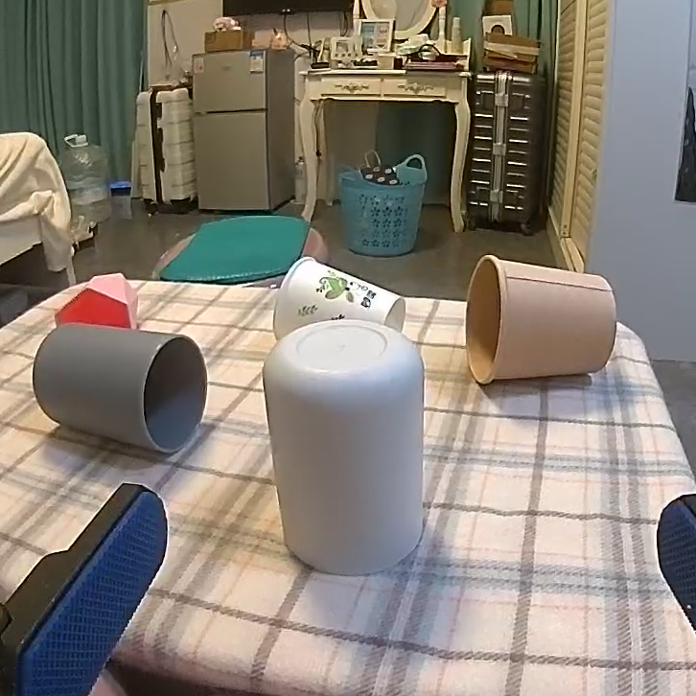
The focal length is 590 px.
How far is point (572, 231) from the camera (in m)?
2.020
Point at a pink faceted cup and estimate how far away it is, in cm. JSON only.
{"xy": [98, 301], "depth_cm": 39.9}
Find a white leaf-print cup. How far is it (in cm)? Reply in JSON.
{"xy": [335, 297], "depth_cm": 41.5}
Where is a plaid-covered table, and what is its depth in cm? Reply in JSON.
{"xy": [512, 588], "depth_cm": 24.6}
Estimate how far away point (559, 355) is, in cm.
38.8
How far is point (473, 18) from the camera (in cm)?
254.4
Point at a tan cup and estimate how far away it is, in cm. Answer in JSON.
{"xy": [539, 331], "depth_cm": 37.7}
